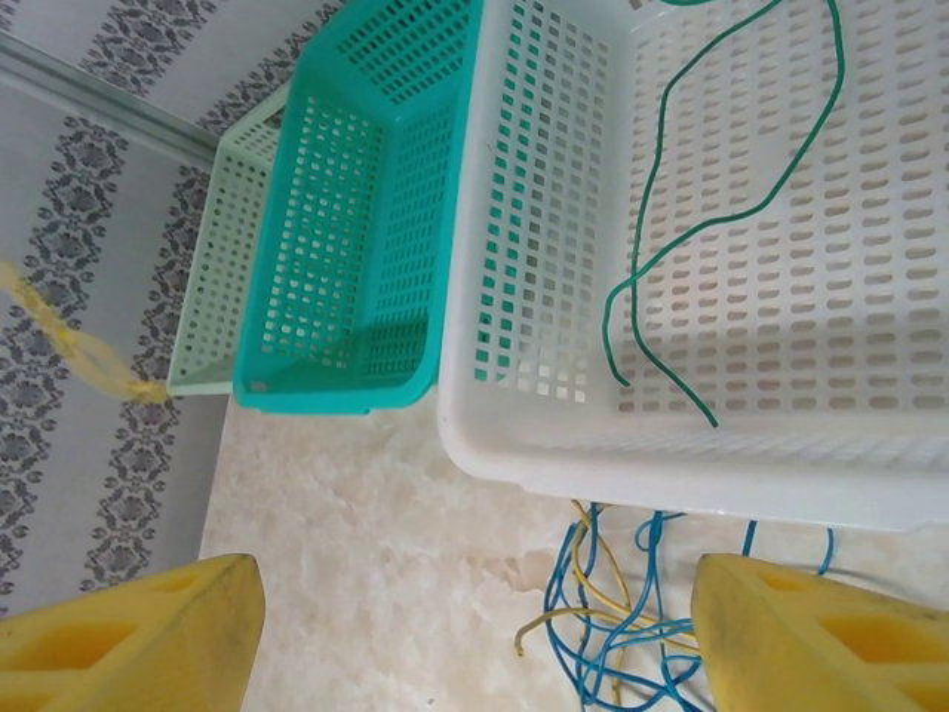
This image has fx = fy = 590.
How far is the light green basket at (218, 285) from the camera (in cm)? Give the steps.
Actual size ≈ 33.6 cm
Edge pixels: (197, 394), (250, 112)
Size in pixels = sqrt((250 - 197)^2 + (394 - 112)^2) = 287 px
Depth = focal length * actual size / size in pixels = 590 * 33.6 / 287 = 69.1 cm
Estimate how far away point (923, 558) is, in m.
0.24
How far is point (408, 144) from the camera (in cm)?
57.1
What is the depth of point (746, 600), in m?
0.08
